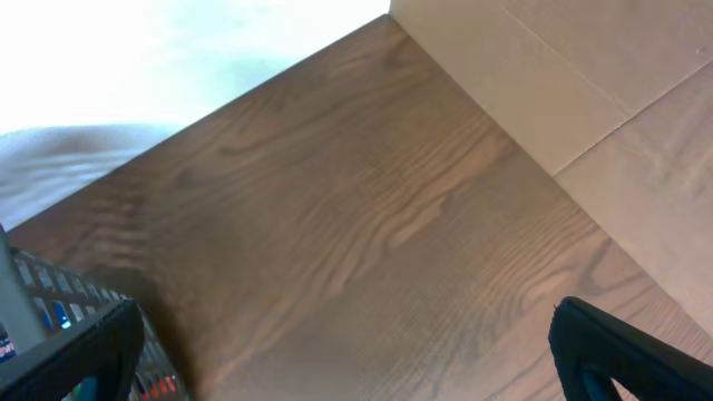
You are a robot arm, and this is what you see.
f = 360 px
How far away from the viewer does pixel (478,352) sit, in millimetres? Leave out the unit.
481
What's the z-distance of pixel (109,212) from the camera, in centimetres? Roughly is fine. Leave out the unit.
53
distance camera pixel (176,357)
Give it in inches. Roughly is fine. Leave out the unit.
19
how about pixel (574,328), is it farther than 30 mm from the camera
yes
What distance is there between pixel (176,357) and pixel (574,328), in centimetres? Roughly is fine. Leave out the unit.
51
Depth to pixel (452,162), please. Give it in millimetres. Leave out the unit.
574
